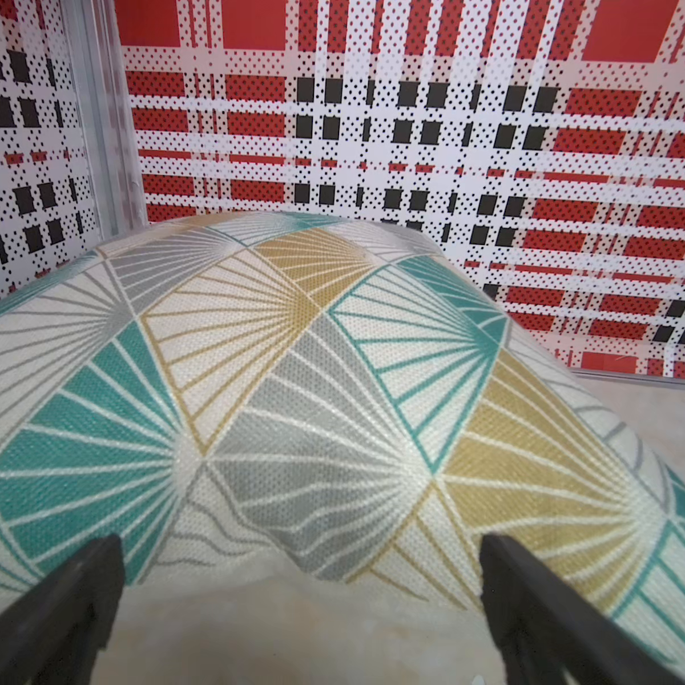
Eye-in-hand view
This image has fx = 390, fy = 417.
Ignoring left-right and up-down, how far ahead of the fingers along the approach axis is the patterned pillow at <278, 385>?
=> 58 mm ahead.
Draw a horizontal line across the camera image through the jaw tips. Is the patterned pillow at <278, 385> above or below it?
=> The patterned pillow at <278, 385> appears above the jaw tips in the camera image.
